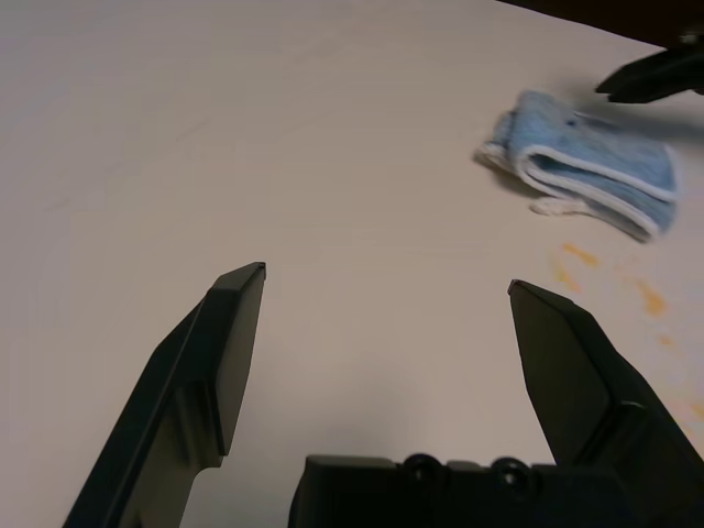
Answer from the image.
(1) Give me the range from the camera to the spot at (579, 202). Measure in cm. Roughly is fine. Digits only.
Solution: 34
(2) Is it more than 17 centimeters from the camera to the spot at (505, 309)? (Y/N)
Solution: Y.
(3) Any idea how far the spot at (561, 154) is from the spot at (637, 199)? Measure in cm. Roughly is fine. Digits only.
Solution: 7
(4) Is the spot at (637, 199) more remote from the camera than the spot at (507, 338)? (Y/N)
Solution: Y.
(5) Please tell me the depth of the spot at (230, 265) as seen from the camera. Measure in cm. Roughly is fine. Digits only.
Solution: 29
(6) distance camera the spot at (561, 154)
Measure in cm. Roughly is fine. Digits only.
Solution: 33
(7) Find the distance between the spot at (579, 202) and the spot at (507, 338). Measure in cm. Roughly is fine. Digits only.
Solution: 15
(8) Give an estimate of the distance between the spot at (505, 309) and the spot at (230, 265). Measure in cm. Roughly is fine. Digits only.
Solution: 18
